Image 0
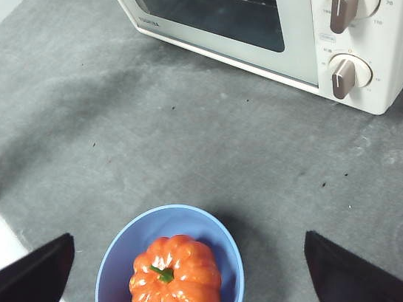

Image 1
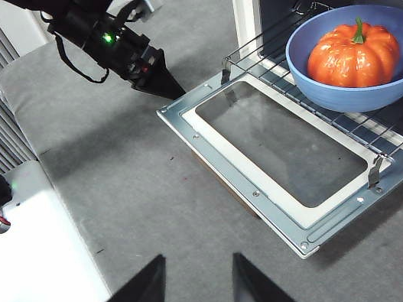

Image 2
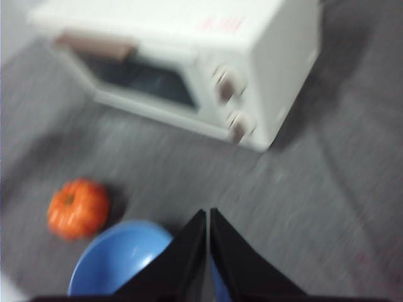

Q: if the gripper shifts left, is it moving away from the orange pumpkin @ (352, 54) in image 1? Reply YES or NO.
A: YES
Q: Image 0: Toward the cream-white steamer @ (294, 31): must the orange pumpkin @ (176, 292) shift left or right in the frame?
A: right
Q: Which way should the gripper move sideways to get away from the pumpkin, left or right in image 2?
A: right
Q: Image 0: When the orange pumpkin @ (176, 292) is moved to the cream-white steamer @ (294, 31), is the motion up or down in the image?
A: up
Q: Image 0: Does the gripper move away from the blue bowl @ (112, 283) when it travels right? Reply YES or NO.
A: YES
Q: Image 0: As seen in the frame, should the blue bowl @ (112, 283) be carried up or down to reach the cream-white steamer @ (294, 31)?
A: up
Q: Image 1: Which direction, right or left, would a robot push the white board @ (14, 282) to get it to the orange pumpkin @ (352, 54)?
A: right
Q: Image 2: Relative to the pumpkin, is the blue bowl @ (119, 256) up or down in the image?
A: down
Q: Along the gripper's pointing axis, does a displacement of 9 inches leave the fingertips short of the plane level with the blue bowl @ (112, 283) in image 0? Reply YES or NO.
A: NO
